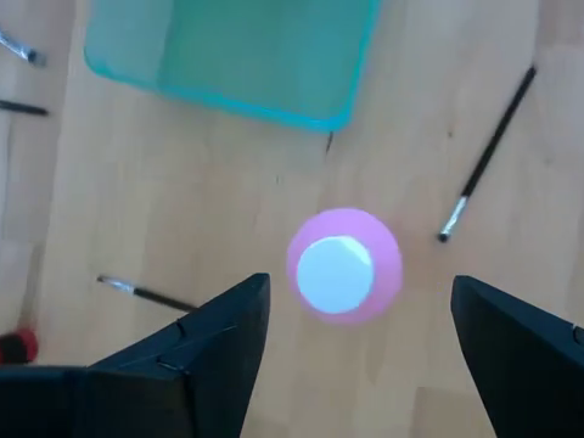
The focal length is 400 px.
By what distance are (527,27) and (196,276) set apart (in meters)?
0.31

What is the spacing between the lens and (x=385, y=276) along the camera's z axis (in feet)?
0.51

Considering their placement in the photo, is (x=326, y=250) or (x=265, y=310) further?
(x=326, y=250)

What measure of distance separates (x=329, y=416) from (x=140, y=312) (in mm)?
176

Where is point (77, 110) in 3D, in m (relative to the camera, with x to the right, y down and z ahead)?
(-0.185, -0.094, 0.354)

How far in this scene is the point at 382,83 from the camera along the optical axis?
293 mm

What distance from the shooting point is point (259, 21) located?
316 millimetres

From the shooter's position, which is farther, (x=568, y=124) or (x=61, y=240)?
(x=61, y=240)

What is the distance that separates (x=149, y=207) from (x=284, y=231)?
118mm

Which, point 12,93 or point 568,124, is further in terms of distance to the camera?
point 12,93

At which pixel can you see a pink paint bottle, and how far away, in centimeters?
(343,270), 13.7 centimeters

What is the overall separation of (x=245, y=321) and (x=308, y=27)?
281 millimetres

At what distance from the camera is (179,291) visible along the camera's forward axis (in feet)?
1.08

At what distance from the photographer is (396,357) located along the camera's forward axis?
0.946 feet

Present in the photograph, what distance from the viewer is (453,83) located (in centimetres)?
28.0

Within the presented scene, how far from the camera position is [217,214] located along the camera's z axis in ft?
1.06

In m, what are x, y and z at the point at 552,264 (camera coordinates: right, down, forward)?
(0.185, 0.032, 0.263)

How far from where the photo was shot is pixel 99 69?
0.903 feet
